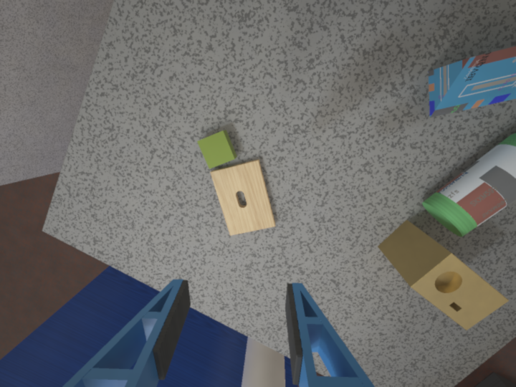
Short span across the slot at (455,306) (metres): 0.005
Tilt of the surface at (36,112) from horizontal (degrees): 90
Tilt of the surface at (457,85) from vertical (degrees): 40
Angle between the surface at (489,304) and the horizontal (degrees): 0
